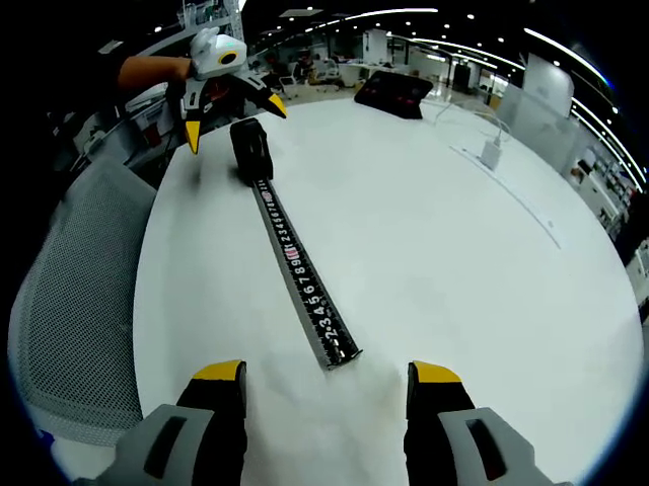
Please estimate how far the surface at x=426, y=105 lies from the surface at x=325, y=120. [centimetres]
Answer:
42.8 centimetres.
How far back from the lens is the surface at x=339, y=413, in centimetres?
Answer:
12.0 centimetres.
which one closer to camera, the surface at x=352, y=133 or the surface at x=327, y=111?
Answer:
The surface at x=352, y=133.
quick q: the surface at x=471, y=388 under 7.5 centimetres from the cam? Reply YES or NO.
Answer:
NO.
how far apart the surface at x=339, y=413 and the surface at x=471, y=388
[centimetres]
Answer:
10.5 centimetres.
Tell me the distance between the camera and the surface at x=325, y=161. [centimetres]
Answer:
29.1 centimetres.
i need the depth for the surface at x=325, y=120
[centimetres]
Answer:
40.0 centimetres.
